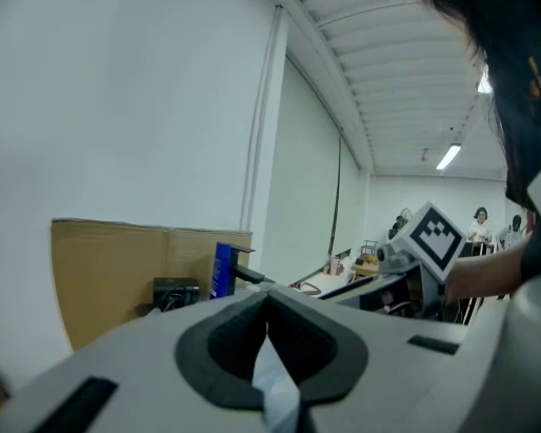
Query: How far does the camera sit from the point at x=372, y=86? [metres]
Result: Around 1.520m.
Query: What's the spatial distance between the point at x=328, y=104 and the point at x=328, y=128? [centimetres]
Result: Around 30.9cm.
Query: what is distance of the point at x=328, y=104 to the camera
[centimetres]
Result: Around 172.3cm.
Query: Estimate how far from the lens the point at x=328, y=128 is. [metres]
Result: Around 1.821m.
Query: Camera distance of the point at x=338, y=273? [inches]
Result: Around 80.8in.
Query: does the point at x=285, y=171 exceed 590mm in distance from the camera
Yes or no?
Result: Yes.
